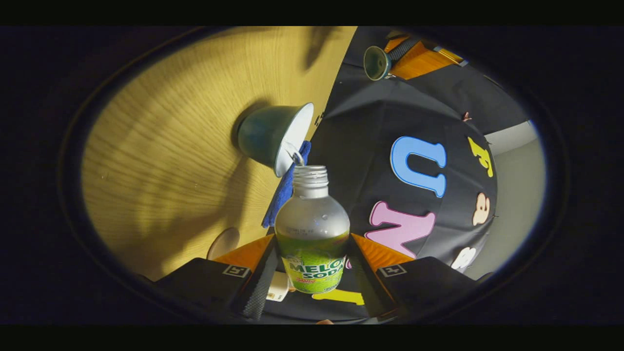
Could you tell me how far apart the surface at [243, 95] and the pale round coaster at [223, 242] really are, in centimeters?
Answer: 18.9 cm.
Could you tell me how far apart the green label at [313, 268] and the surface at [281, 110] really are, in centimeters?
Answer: 15.2 cm.
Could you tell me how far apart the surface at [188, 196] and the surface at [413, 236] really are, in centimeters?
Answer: 66.5 cm.
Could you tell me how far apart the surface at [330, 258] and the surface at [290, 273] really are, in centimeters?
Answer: 4.8 cm.
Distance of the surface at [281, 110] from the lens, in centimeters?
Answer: 10.2 cm.
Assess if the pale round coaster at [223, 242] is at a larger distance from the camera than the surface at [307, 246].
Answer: Yes.
